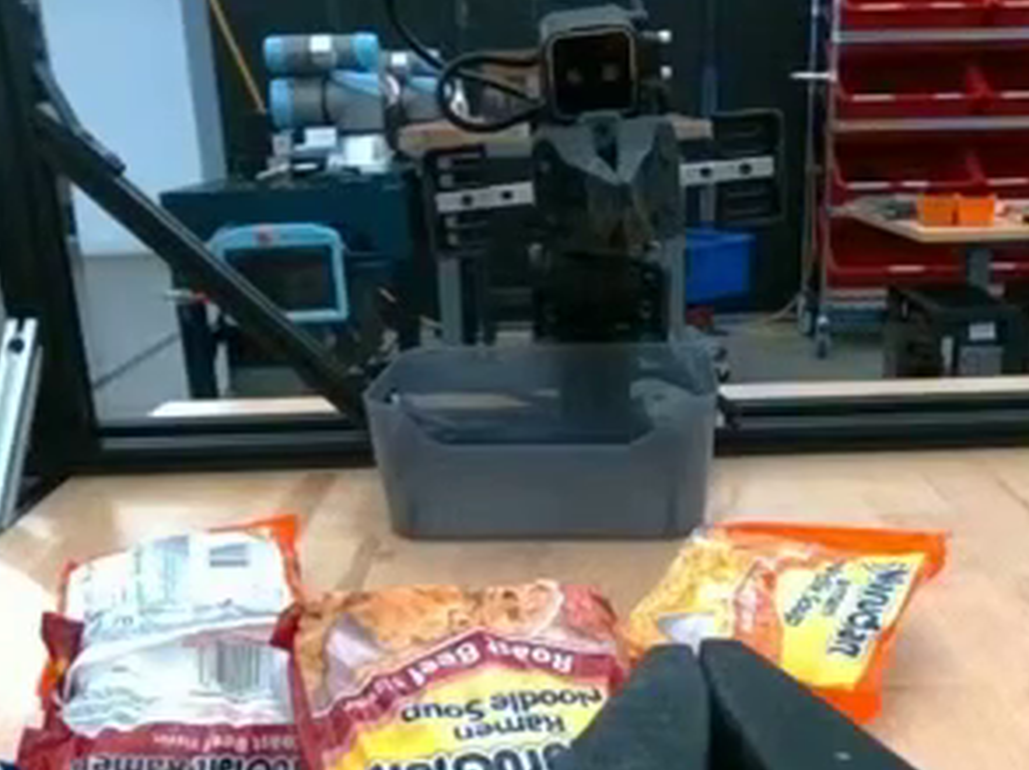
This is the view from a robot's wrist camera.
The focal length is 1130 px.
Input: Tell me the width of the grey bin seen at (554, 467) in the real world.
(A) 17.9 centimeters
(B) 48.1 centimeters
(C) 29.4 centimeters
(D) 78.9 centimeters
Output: (A)
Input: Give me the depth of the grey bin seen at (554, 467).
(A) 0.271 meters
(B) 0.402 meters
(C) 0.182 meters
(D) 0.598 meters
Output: (D)
